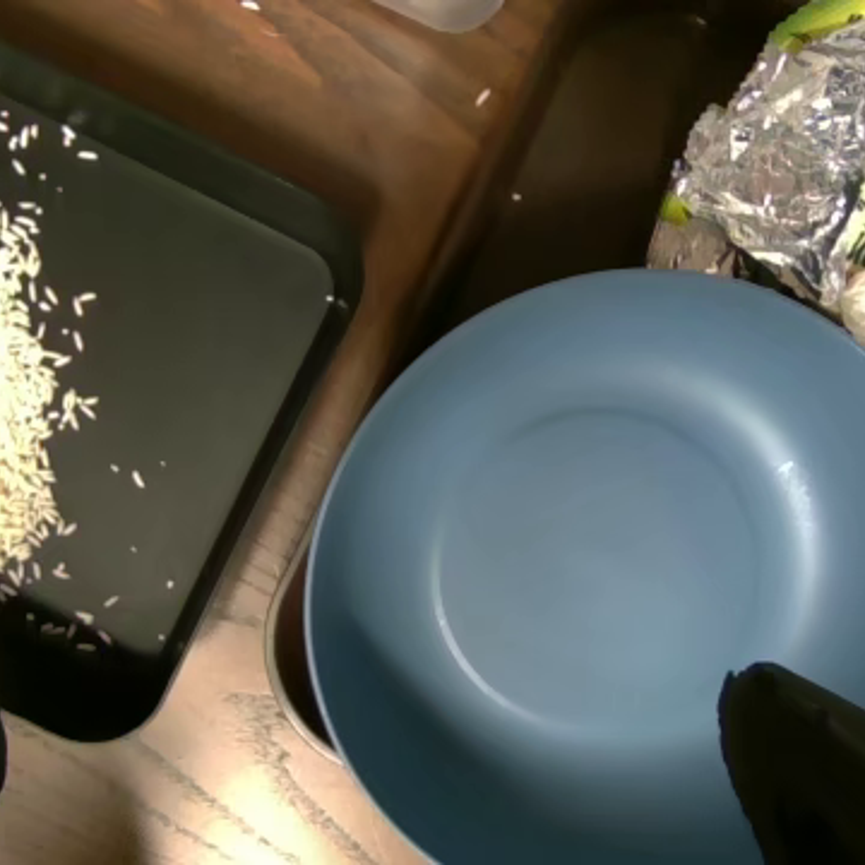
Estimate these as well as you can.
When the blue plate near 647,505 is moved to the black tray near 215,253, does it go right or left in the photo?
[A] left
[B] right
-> A
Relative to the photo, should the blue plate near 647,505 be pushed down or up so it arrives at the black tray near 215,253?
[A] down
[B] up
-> B
